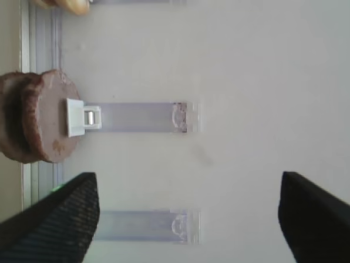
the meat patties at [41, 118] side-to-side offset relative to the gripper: Left 129 millimetres.
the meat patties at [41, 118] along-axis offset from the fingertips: 137 millimetres.
